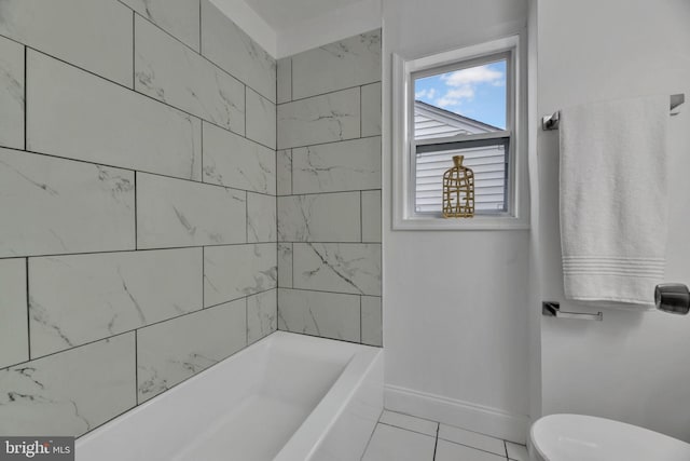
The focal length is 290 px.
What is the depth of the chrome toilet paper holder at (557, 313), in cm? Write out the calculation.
Opposite edges: (541, 308), (602, 315)
Physical span ~ 27.2 cm
Span in the image = sqrt((602 - 541)**2 + (315 - 308)**2) = 61 px
Depth = focal length * physical span / span in the image = 290 * 27.2 / 61 = 129.3 cm
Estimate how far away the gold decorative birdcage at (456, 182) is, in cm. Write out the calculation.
Opposite edges: (458, 155), (458, 217)
Physical span ~ 36.5 cm
Span in the image = 217 - 155 = 62 px
Depth = focal length * physical span / span in the image = 290 * 36.5 / 62 = 170.7 cm
